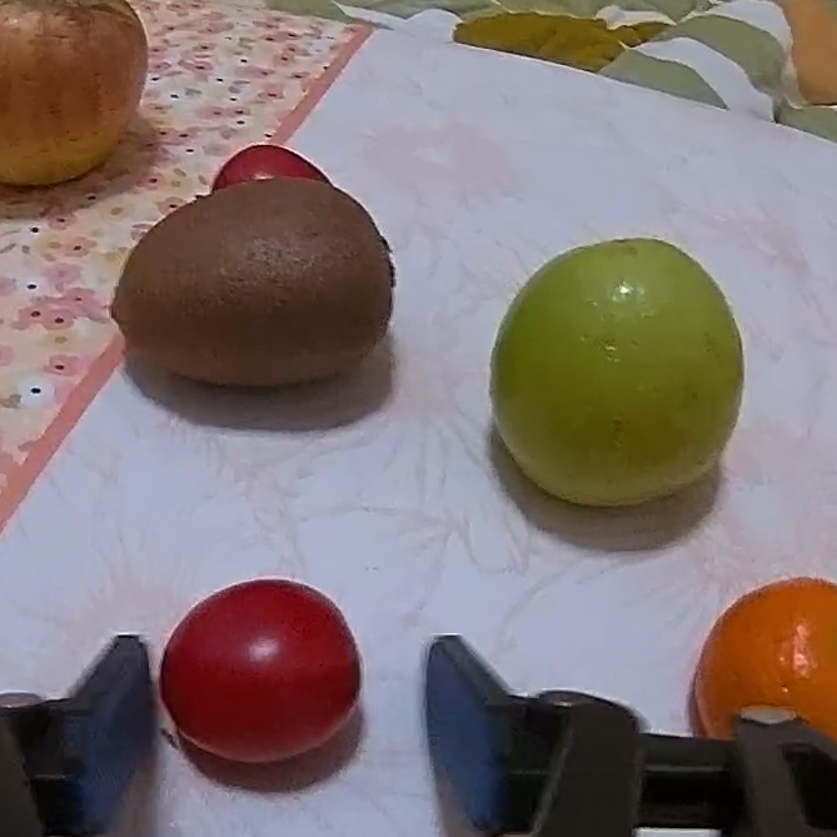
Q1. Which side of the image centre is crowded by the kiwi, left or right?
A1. left

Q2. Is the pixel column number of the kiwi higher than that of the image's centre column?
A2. no

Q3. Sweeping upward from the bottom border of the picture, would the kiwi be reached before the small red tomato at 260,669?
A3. no

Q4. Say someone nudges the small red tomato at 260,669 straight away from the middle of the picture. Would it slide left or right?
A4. left

